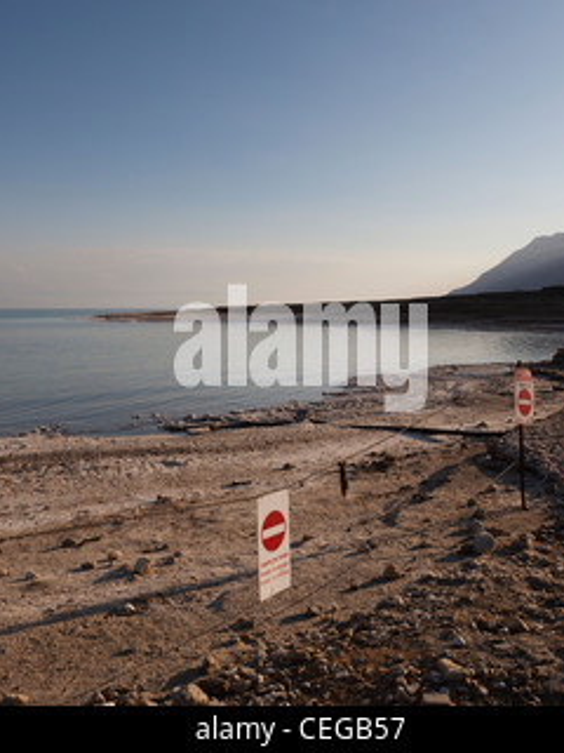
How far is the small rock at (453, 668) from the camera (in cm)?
475.8
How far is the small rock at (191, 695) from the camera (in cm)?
472.9
